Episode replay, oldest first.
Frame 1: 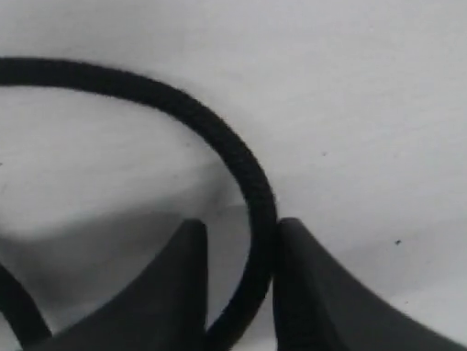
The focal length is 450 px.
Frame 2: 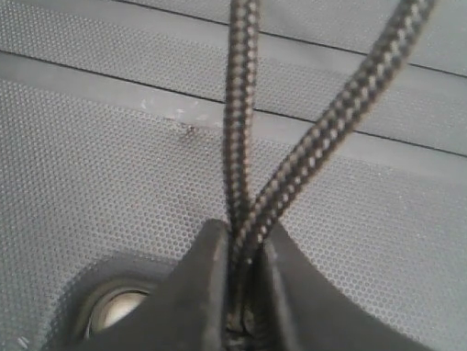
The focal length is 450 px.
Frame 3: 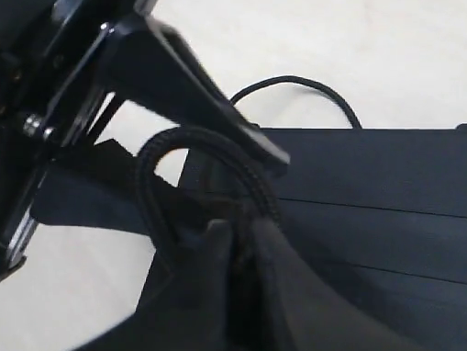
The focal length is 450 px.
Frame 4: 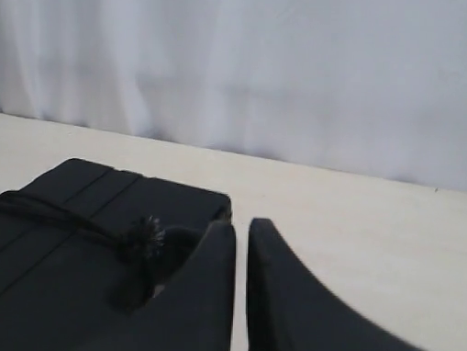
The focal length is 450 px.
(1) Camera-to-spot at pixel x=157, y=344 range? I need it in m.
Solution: 0.063
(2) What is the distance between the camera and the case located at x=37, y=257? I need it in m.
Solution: 0.370
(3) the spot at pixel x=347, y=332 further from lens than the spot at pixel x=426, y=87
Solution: Nope
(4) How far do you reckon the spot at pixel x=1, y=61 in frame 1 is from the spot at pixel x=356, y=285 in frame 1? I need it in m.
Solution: 0.088
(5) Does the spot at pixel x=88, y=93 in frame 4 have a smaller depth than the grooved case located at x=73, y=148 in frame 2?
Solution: Nope
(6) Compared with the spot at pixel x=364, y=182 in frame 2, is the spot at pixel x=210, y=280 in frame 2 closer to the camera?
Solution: Yep
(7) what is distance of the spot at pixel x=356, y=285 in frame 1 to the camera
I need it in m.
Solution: 0.085
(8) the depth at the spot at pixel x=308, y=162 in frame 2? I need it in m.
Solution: 0.094
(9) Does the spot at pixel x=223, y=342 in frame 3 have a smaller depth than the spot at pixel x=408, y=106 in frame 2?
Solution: Yep
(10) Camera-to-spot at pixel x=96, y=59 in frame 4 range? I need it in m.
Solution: 0.743
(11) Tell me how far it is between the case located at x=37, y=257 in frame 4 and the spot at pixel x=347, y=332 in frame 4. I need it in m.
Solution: 0.352
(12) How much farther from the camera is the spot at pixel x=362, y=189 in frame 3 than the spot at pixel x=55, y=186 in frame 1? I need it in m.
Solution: 0.175
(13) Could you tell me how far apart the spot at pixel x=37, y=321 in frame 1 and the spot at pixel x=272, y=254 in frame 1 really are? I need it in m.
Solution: 0.061
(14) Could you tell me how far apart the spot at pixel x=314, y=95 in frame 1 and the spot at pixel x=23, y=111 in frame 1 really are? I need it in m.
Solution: 0.077
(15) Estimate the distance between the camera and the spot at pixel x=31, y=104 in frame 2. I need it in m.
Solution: 0.234
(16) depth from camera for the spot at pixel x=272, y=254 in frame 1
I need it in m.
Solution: 0.117
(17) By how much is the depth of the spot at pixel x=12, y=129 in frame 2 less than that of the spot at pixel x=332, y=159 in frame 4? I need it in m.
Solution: 0.482
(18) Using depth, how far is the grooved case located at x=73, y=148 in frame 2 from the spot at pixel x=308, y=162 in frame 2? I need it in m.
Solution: 0.167
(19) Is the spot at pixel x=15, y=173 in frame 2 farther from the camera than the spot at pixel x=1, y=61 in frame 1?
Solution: Yep
